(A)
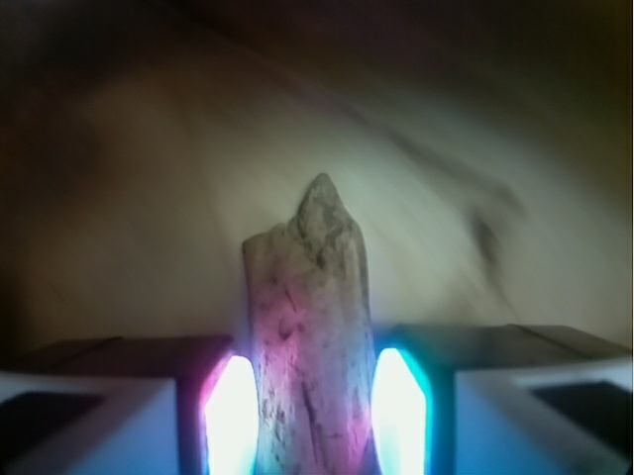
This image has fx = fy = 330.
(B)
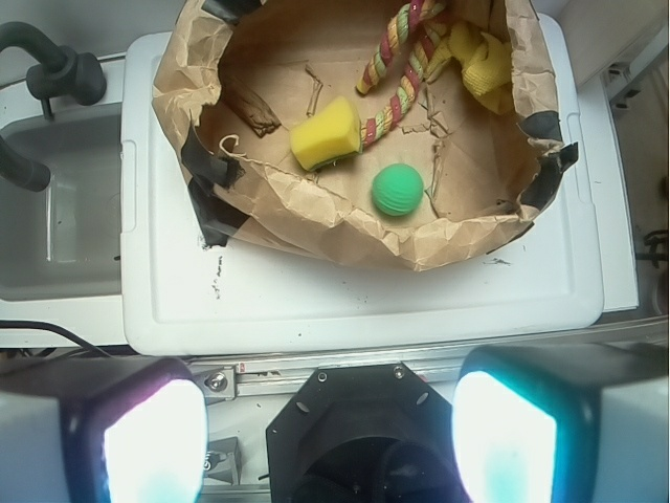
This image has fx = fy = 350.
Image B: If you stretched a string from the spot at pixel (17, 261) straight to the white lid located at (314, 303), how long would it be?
It comes to 289mm.

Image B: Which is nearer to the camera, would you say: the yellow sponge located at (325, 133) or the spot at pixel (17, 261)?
The yellow sponge located at (325, 133).

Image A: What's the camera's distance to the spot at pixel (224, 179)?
I'd estimate 76mm.

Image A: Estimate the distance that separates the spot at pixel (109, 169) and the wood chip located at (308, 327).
56mm or so.

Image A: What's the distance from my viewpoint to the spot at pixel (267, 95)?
The camera is 76mm from the spot at pixel (267, 95).

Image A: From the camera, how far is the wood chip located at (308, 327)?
That's 68mm.

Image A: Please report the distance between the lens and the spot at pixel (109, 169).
Close to 71mm.

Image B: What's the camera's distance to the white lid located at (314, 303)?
Roughly 294mm.

